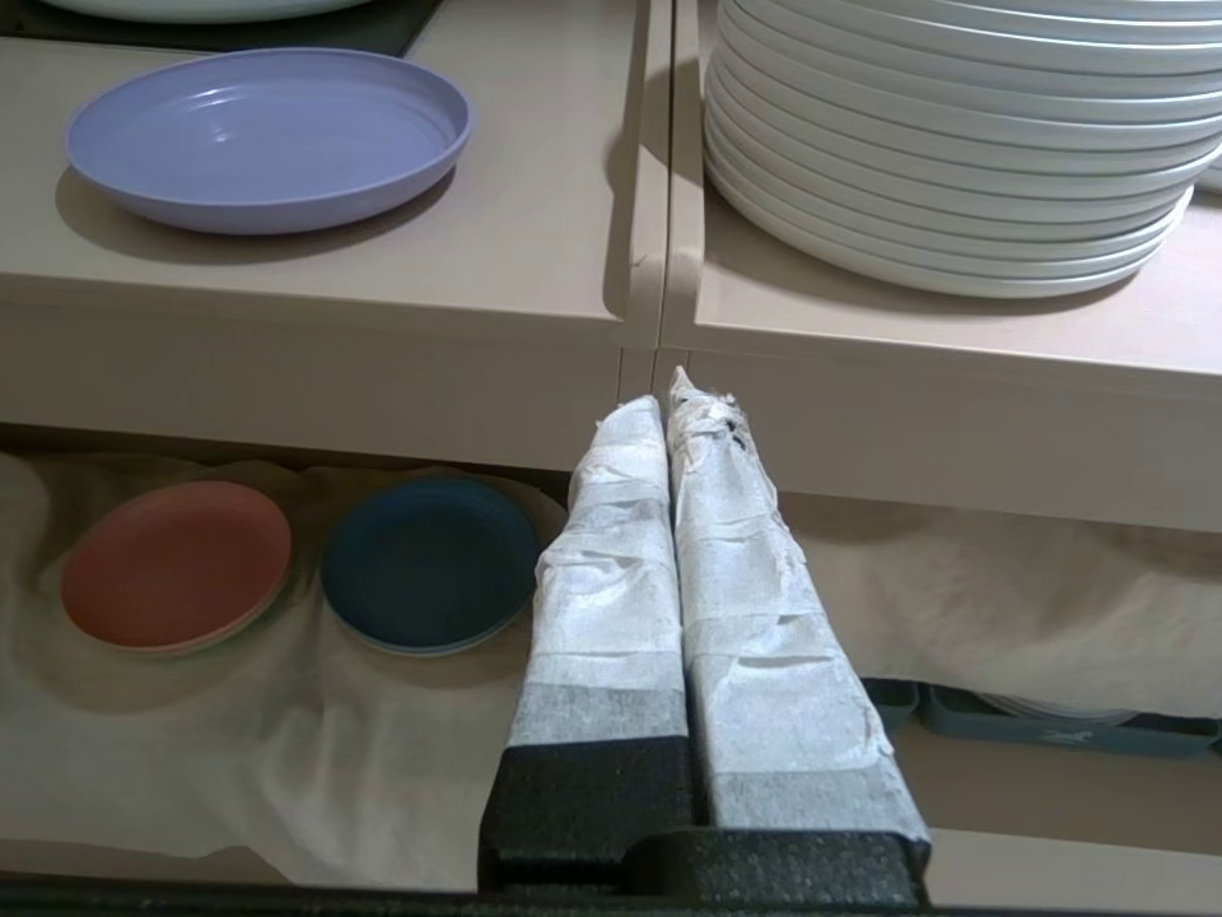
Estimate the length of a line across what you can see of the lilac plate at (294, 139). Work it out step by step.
True span ≈ 18.9 cm
Edges: (68, 157), (469, 126)
Apparent span = √((469 − 68)² + (157 − 126)²) = 402 px
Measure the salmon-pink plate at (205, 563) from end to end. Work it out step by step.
True span ≈ 19.1 cm
Edges: (62, 592), (290, 546)
Apparent span = √((290 − 62)² + (592 − 546)²) = 233 px
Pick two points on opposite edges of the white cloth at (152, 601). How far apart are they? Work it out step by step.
True span ≈ 37.9 cm
Edges: (134, 849), (163, 458)
Apparent span = √((163 − 134)² + (849 − 458)²) = 392 px
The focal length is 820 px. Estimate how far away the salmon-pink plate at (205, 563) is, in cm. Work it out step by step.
Distance from the camera = focal length × true span ÷ apparent span = 820 × 19.1 ÷ 233 = 67.2 cm
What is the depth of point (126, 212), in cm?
38.4
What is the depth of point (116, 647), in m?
0.665
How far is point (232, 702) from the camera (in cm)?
66.4
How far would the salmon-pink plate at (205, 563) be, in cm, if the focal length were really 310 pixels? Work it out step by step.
Distance from the camera = focal length × true span ÷ apparent span = 310 × 19.1 ÷ 233 = 25.4 cm
